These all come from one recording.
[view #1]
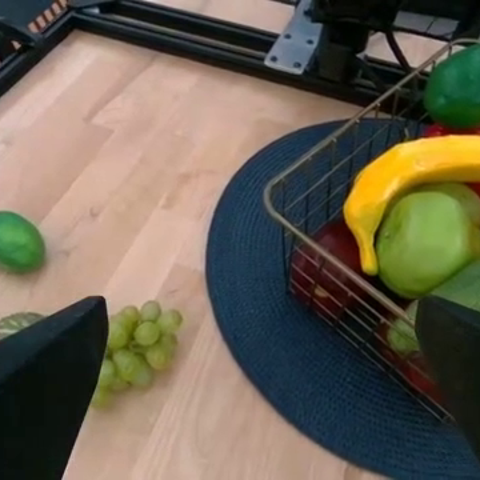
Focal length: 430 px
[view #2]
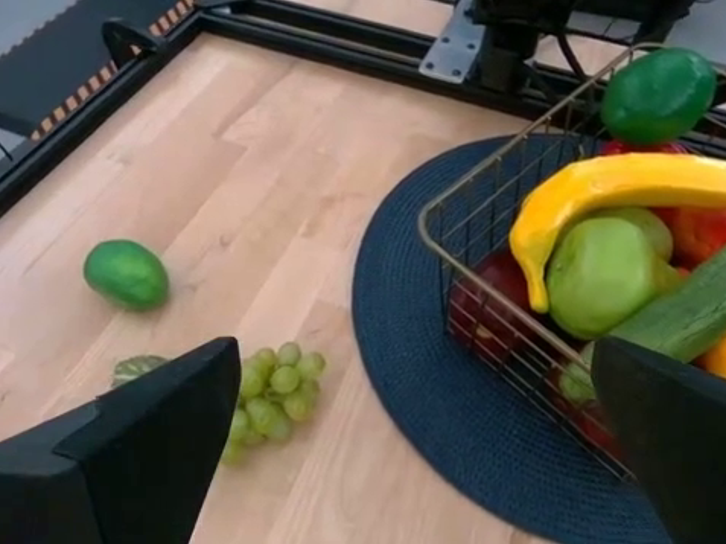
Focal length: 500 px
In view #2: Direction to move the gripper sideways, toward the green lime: left.
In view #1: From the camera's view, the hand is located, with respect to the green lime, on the right.
